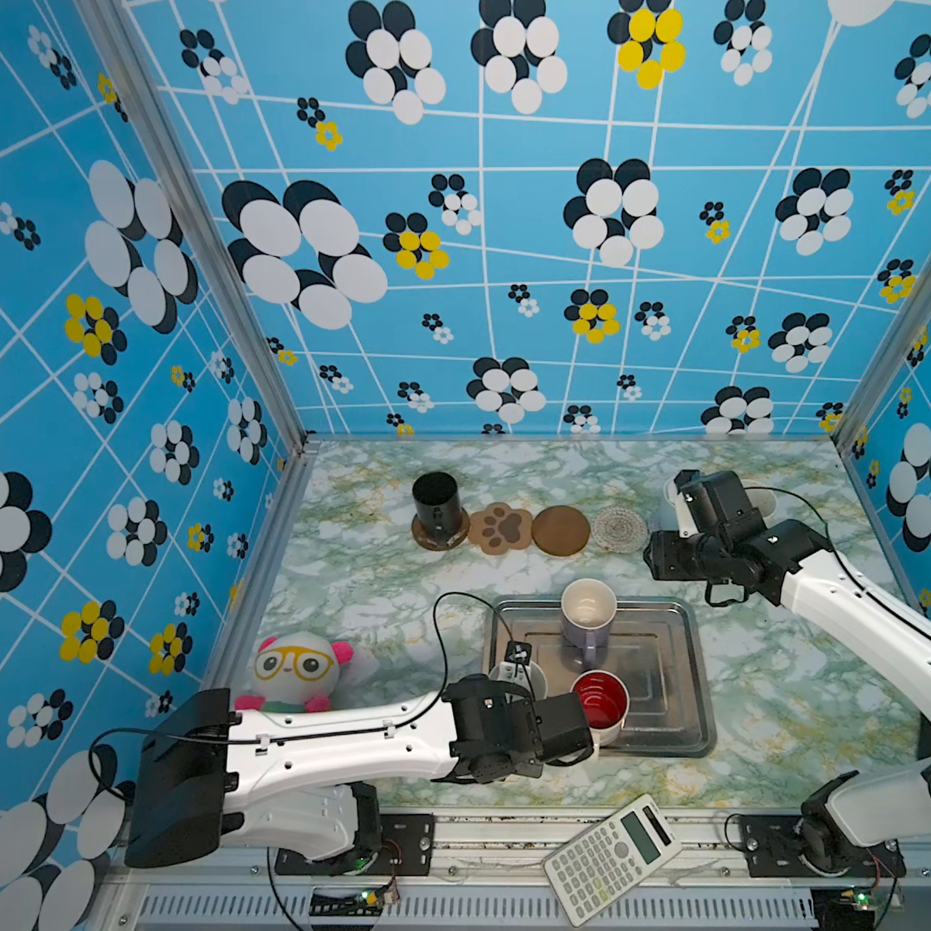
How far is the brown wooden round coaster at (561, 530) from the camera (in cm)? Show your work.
Endpoints: (532, 530), (590, 530)
Real span ≈ 10.9 cm
Apparent span = 590 - 532 = 58 px
Focal length ≈ 570 px
Distance from the camera = focal length * real span / apparent span = 570 * 10.9 / 58 = 107.1 cm
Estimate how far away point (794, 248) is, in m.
0.946
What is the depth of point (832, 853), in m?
0.660
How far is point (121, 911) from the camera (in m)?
0.715
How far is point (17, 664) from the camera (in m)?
0.594
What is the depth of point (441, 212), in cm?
90.8
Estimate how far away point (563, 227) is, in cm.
92.3
